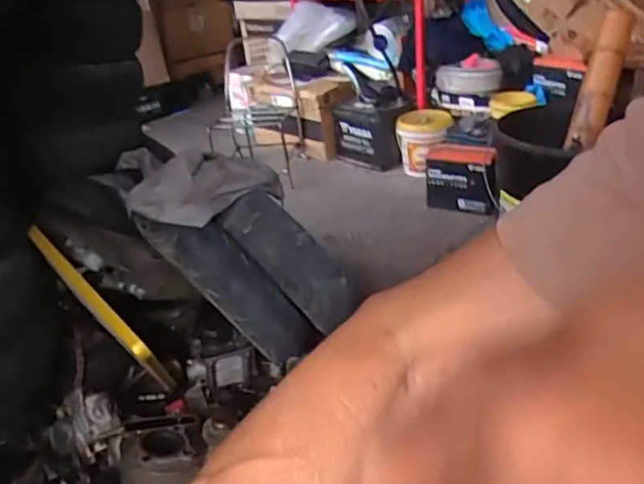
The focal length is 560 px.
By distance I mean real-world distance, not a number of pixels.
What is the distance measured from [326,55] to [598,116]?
1.171m

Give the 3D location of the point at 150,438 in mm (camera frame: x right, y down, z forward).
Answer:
(-236, 271, 775)

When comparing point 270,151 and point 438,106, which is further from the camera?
point 270,151

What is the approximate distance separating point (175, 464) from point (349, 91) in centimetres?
149.1

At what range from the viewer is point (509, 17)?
1688mm

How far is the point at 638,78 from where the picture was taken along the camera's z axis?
1298mm

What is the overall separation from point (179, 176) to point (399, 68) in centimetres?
117.0

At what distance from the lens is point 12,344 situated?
0.736 meters

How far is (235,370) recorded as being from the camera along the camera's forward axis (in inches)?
38.32

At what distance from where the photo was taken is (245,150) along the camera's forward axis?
203.0cm

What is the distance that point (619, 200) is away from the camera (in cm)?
21.2

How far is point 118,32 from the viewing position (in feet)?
3.482

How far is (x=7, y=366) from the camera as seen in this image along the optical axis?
0.736 meters

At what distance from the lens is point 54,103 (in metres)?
0.902

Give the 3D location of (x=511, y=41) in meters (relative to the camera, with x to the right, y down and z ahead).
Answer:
(0.571, -0.604, 1.655)

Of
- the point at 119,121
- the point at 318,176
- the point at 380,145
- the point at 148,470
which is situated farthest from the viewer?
the point at 318,176

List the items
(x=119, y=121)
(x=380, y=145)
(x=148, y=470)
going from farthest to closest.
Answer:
(x=380, y=145), (x=119, y=121), (x=148, y=470)

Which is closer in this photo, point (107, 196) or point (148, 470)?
point (148, 470)

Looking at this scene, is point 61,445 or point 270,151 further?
point 270,151

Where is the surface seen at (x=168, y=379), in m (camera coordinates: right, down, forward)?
(-0.234, 0.211, 0.862)

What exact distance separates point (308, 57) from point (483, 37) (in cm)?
63.3

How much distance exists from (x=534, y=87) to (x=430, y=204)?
473mm

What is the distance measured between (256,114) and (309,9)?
0.460m
